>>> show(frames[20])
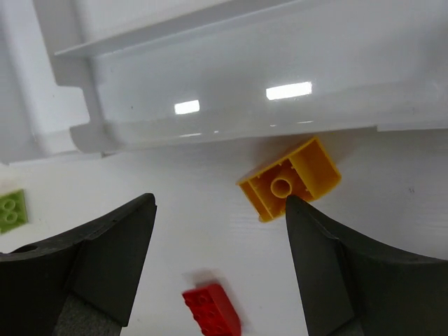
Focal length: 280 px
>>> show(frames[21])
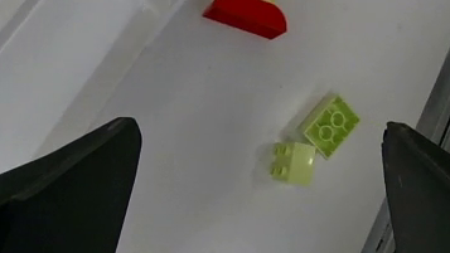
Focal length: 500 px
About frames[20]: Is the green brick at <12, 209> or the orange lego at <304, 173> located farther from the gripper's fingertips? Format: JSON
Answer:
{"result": "green brick"}
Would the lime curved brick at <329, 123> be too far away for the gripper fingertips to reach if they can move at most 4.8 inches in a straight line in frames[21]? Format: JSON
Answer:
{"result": true}
